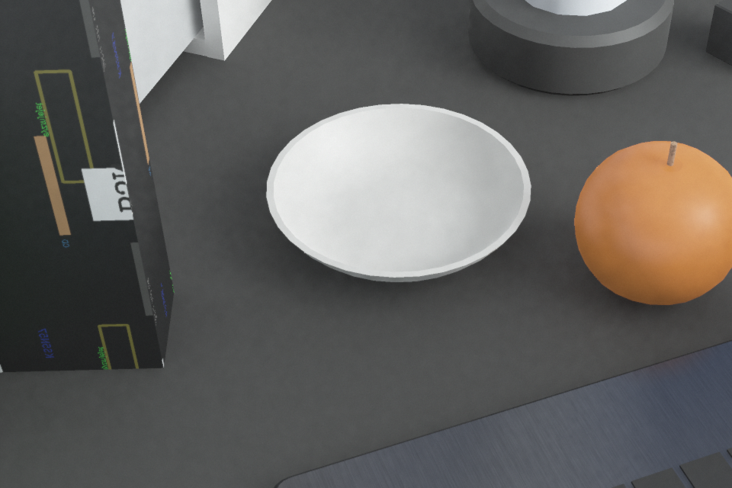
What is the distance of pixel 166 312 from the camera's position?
49.7 cm

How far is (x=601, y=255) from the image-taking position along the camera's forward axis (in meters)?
0.481

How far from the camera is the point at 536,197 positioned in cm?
55.6

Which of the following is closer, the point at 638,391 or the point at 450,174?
the point at 638,391

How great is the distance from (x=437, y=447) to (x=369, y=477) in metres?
0.027

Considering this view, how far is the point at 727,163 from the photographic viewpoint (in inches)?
22.45

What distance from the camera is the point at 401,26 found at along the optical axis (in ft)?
2.158

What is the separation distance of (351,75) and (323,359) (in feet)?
0.622

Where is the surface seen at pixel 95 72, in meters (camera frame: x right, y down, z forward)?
(-0.085, -0.054, 0.389)

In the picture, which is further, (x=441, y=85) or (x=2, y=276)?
(x=441, y=85)

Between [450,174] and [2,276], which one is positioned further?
[450,174]

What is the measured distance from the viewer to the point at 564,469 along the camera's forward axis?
0.434 meters

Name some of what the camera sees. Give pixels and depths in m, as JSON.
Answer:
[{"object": "bowl", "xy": [398, 191], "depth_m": 0.555}]

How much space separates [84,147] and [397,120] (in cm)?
19.3

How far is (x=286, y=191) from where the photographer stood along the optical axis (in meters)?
0.536

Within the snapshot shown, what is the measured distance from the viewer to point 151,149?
587mm

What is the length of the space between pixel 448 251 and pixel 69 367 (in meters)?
0.163

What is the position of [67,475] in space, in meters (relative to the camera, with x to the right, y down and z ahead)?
(-0.109, 0.084, 0.451)
